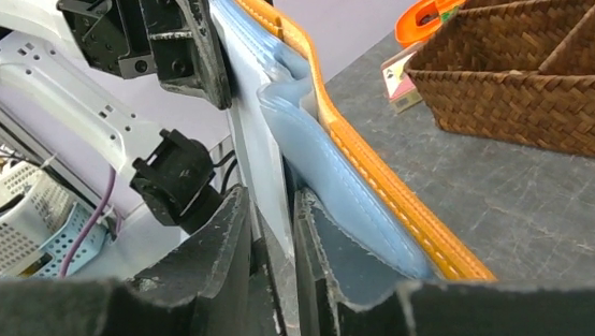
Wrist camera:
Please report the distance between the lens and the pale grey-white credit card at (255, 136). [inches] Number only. 5.8
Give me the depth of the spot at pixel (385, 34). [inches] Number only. 32.7
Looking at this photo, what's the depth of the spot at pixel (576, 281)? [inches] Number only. 11.5
